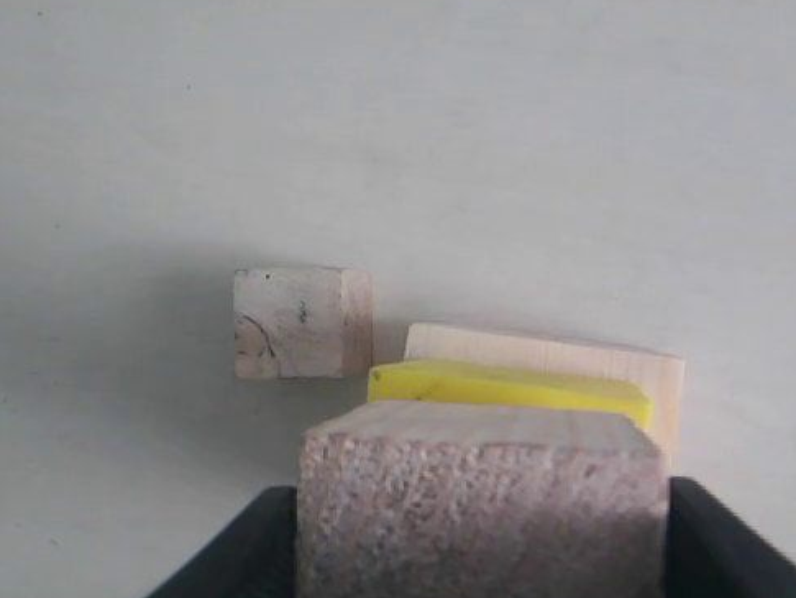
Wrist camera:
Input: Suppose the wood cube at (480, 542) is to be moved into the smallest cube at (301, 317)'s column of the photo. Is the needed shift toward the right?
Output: no
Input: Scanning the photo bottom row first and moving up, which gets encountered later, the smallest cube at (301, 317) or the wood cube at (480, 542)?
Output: the smallest cube
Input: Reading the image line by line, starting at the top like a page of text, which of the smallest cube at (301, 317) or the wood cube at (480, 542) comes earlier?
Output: the smallest cube
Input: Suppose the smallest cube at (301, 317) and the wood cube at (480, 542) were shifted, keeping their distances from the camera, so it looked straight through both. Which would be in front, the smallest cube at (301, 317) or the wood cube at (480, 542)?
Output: the wood cube
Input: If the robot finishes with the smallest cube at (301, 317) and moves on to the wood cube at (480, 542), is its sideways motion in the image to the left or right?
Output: right
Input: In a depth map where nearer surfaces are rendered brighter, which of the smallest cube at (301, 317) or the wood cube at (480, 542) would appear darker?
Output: the smallest cube
